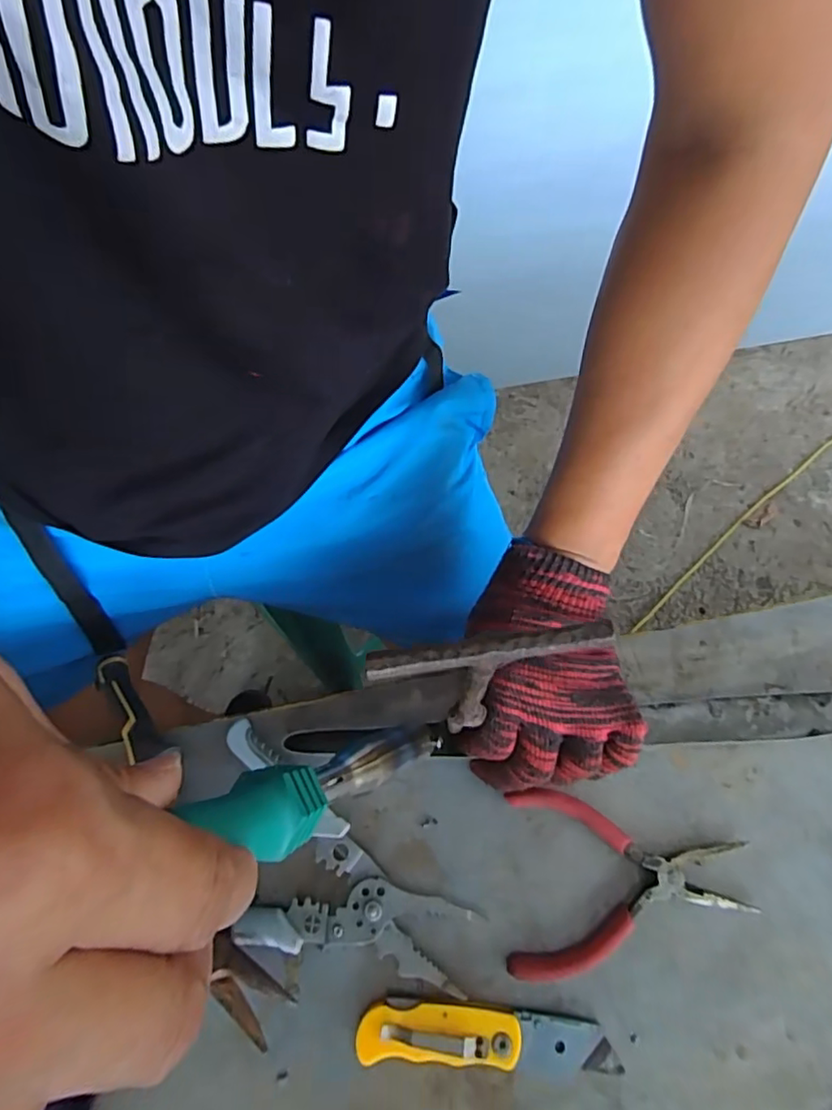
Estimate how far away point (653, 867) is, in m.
0.354
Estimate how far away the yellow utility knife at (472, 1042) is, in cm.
33.3
